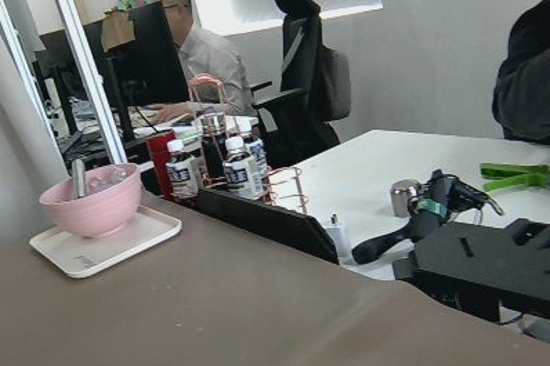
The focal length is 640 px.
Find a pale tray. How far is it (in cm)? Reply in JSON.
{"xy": [79, 258], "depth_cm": 116.6}
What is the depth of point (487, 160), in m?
1.318
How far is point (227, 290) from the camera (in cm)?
87.9
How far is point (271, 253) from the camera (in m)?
0.948
